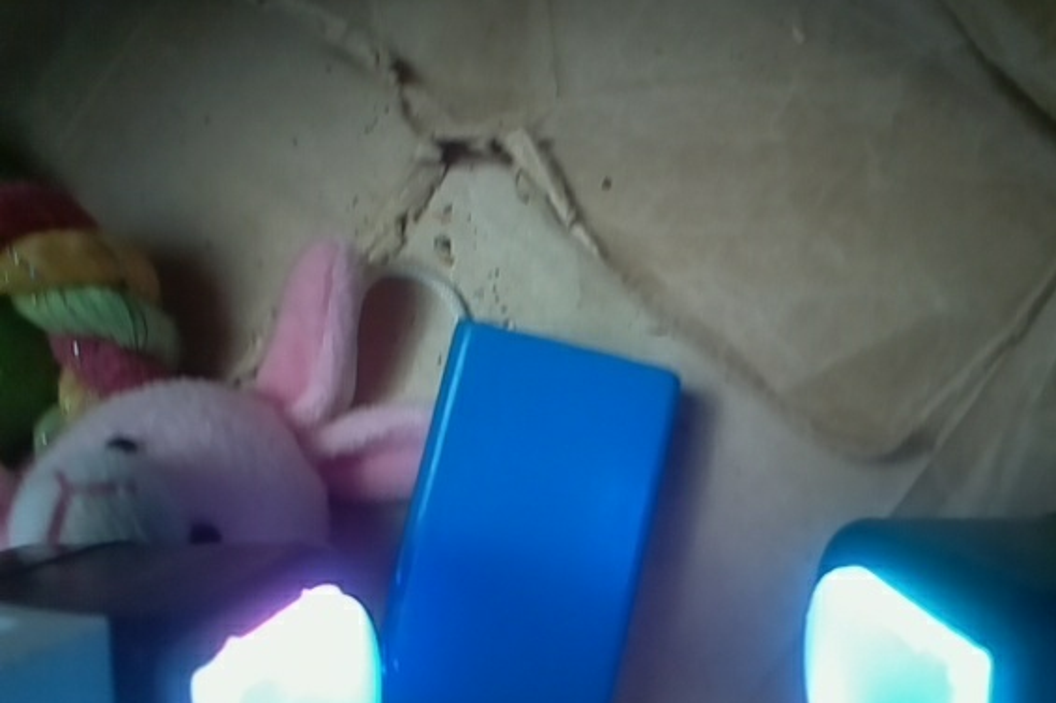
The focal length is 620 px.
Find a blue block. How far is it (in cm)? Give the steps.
Position in the image: (516, 574)
Opposite edges: (400, 556), (631, 609)
Apparent size = √((631 − 400)² + (609 − 556)²) = 237 px
Real size ≈ 3.0 cm
Distance = focal length × real size / apparent size = 620 × 3.0 / 237 = 7.8 cm
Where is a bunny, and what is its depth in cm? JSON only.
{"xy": [176, 459], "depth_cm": 7.4}
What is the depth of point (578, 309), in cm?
9.7
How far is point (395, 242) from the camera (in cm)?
10.3
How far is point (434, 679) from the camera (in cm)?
7.4
